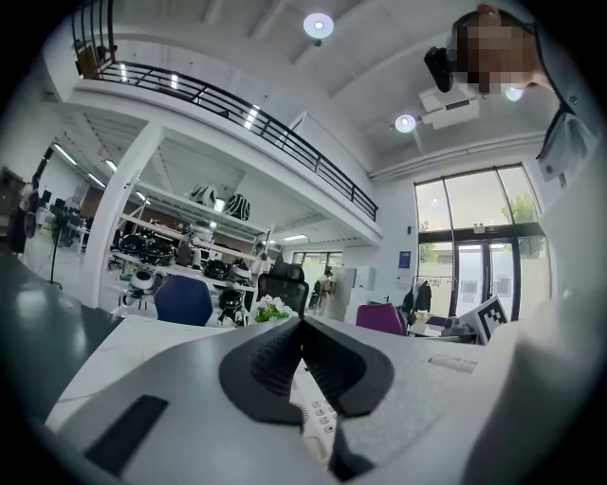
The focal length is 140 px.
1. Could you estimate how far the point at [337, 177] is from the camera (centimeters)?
312.5 centimeters
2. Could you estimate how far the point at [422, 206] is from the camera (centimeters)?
324.0 centimeters
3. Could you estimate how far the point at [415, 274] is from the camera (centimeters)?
287.7 centimeters
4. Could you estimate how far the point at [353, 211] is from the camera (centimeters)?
301.0 centimeters
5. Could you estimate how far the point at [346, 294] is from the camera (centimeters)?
382.2 centimeters
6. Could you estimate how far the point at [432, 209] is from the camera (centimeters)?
299.3 centimeters
